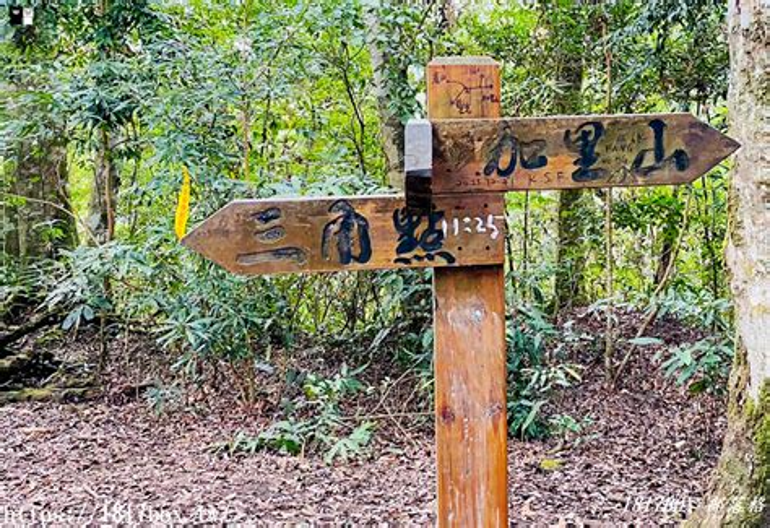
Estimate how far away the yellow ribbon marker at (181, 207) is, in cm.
292.5
